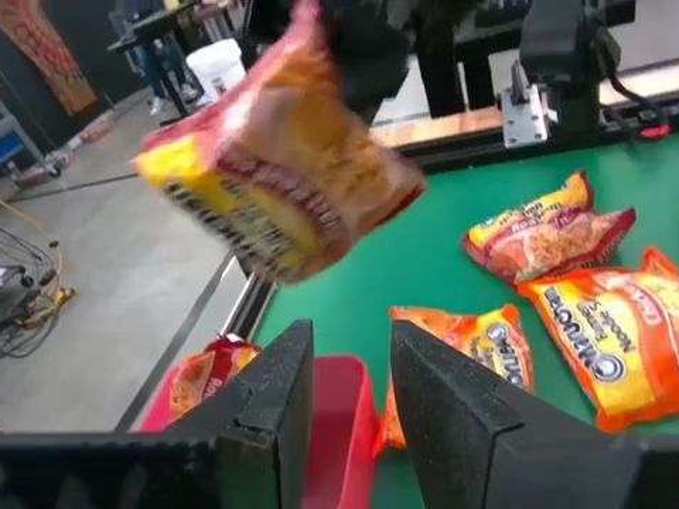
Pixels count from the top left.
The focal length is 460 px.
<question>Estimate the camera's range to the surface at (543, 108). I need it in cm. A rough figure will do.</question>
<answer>66 cm</answer>
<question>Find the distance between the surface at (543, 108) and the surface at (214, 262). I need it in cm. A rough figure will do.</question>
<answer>193 cm</answer>
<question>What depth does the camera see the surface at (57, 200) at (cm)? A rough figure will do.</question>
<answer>400 cm</answer>
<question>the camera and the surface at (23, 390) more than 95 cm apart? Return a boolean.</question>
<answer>True</answer>
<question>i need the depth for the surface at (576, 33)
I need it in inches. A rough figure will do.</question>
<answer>19 in</answer>
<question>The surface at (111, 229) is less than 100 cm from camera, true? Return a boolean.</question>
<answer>False</answer>
